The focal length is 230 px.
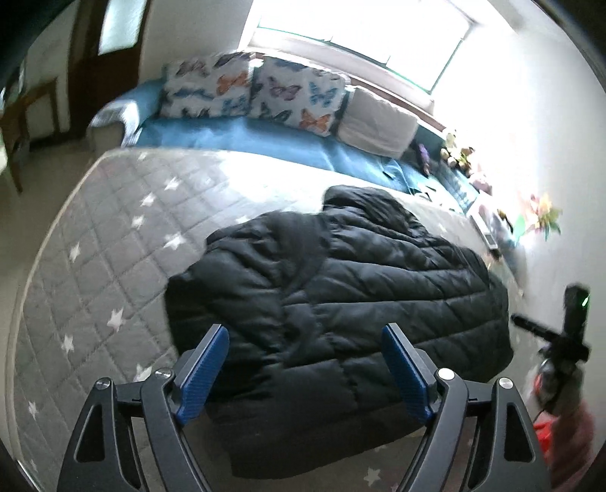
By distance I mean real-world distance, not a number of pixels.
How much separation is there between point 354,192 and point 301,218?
0.110 meters

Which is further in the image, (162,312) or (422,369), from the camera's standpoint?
(162,312)

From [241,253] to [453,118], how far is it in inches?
123.84

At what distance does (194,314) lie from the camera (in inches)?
7.13

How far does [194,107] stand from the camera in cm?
130.0

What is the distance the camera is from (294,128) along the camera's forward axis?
161.4 centimetres

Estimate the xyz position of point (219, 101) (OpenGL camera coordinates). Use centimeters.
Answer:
(-62.2, 118.4, -135.2)

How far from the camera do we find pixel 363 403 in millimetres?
160

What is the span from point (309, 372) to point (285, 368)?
0.061ft

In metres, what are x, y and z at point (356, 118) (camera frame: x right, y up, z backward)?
(0.443, 1.199, -1.653)

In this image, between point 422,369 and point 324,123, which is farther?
point 324,123

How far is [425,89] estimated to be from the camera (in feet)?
7.226

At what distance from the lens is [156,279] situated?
0.262m

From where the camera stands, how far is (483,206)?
4.909ft

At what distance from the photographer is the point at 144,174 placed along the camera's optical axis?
1.176 feet

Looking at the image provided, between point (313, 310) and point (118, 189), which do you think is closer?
point (313, 310)

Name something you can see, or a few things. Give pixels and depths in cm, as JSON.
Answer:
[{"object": "black puffer jacket", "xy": [341, 295], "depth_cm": 21.7}]

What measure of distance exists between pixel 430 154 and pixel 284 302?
2609 millimetres
